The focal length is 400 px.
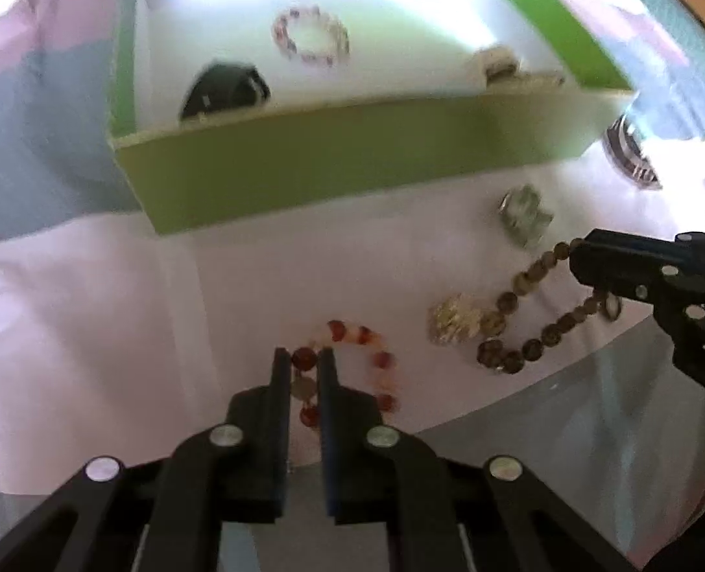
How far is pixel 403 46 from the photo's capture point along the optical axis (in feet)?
0.791

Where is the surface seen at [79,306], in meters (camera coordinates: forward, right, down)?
(0.150, -0.122, 0.011)

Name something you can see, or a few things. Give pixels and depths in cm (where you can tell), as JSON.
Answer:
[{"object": "pink bead bracelet", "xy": [310, 38]}, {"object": "bedsheet", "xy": [41, 300], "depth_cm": 14.5}, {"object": "brown bead bracelet", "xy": [521, 300]}, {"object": "green box", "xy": [346, 171], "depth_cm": 16.9}, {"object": "red bead bracelet", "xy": [382, 359]}, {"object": "black band", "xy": [226, 93]}]

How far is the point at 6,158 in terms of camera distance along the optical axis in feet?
0.526

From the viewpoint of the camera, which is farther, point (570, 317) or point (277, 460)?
point (570, 317)

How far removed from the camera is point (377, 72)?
0.227m

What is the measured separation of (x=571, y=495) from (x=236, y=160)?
228 mm

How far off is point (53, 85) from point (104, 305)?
166 mm

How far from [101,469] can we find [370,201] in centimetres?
16.7

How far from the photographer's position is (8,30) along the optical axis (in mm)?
185

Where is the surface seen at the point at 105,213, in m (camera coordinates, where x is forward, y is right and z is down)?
(0.165, -0.120, -0.034)

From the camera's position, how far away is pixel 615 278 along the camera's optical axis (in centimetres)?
13.1

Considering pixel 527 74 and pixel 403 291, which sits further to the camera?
pixel 527 74

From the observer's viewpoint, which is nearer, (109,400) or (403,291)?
(109,400)

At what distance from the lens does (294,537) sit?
5.55 inches

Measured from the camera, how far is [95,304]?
0.152m

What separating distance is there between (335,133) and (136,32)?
0.142 meters

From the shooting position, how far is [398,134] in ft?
0.501
